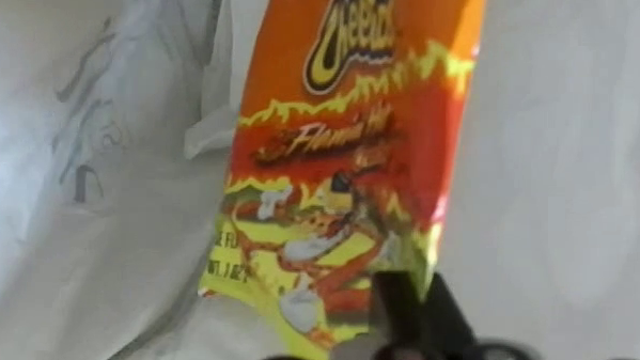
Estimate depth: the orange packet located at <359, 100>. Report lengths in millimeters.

I'd estimate 172 mm.

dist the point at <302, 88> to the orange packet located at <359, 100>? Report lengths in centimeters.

Just about 2.0 cm.

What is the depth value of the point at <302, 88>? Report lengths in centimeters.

Maybe 18.7 cm.

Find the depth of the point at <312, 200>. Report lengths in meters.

It's 0.187 m away.

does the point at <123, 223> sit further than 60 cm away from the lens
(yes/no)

no

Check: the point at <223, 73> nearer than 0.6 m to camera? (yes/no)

yes

